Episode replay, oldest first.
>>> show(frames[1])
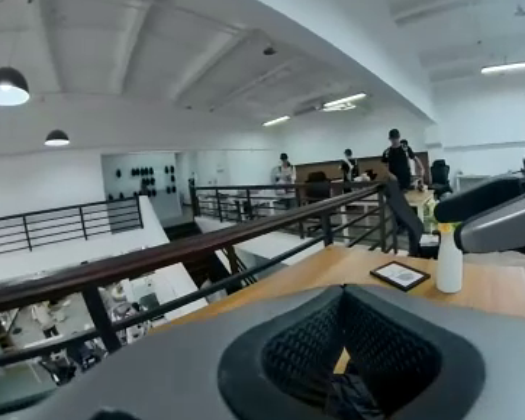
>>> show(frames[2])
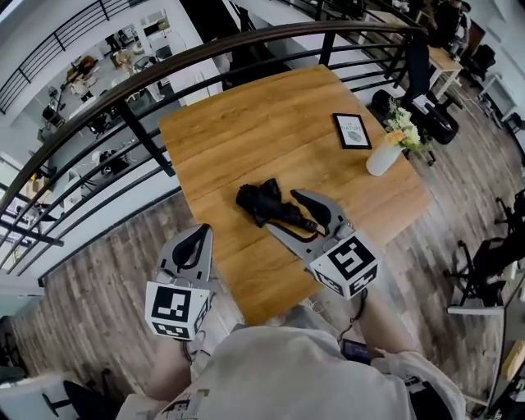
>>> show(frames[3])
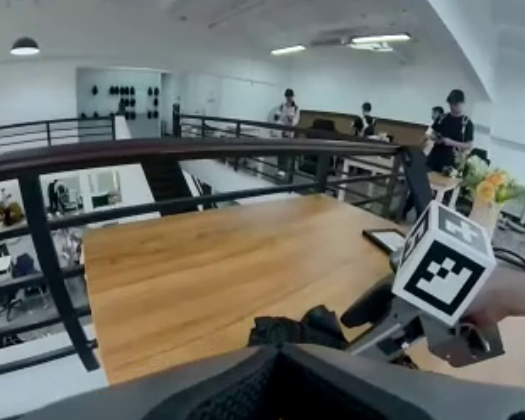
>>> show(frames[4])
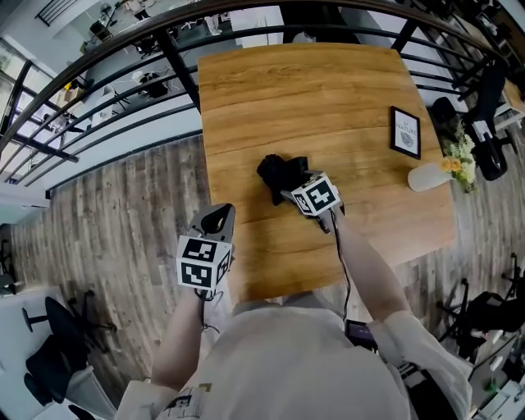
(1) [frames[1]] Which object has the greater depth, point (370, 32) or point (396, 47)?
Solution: Point (396, 47), I'd say.
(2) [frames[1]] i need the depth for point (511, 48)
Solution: It's about 1.77 m away.
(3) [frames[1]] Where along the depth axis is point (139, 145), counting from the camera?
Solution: The depth is 6.02 m.
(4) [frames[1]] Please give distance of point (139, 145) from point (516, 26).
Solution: Around 9.15 m.
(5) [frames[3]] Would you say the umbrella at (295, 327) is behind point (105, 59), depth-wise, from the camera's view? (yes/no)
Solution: no
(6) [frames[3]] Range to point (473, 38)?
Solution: Roughly 2.33 m.
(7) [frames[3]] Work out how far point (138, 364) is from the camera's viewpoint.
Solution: 0.31 m or so.
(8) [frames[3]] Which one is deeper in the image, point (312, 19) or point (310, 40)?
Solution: Probably point (310, 40).
